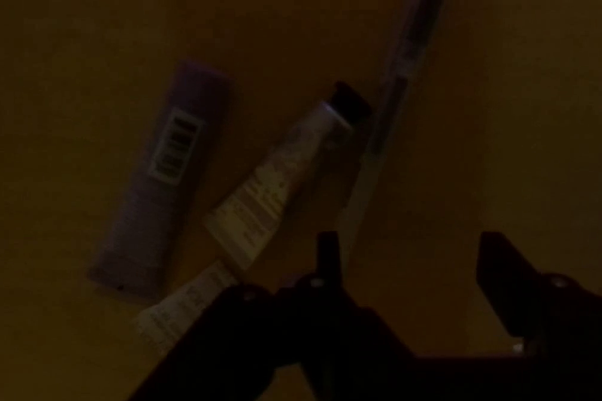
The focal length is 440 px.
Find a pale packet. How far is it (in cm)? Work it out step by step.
Pixel: (187, 306)
Endpoints: (147, 339), (223, 263)
Size in the image = √((223 − 147)² + (339 − 263)²) = 107 px
Real size ≈ 4.7 cm
Depth = focal length × real size ÷ size in the image = 440 × 4.7 ÷ 107 = 19.3 cm
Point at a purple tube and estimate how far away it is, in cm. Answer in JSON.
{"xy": [153, 197], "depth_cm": 15.9}
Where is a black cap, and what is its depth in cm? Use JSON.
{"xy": [350, 104], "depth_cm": 16.0}
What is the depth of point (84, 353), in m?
0.185
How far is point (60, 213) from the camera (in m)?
0.171
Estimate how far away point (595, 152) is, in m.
0.182
